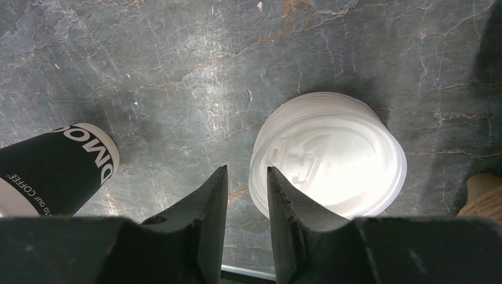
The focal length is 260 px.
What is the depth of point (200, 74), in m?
0.199
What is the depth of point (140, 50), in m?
0.201
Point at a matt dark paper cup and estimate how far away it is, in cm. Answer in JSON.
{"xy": [58, 165], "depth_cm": 19.8}
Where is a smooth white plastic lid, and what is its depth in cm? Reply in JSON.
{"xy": [325, 139], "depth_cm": 14.2}
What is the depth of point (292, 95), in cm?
18.9
